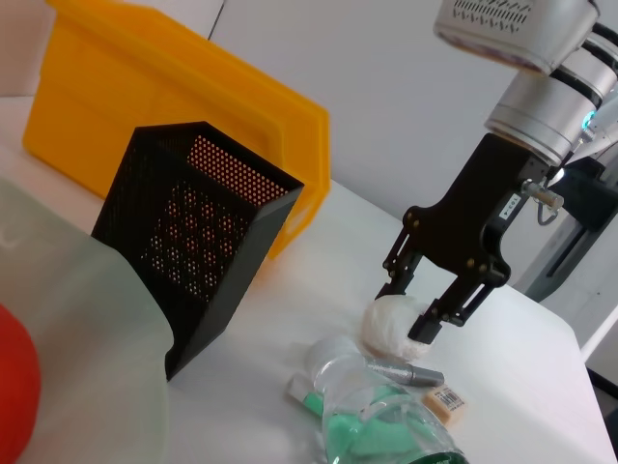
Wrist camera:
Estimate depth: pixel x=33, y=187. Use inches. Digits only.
16.2

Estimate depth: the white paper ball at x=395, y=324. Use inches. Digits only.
16.3

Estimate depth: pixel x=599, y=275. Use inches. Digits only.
76.1

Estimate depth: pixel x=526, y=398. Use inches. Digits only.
19.4

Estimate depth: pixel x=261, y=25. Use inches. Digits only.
32.0

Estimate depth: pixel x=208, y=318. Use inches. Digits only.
11.9

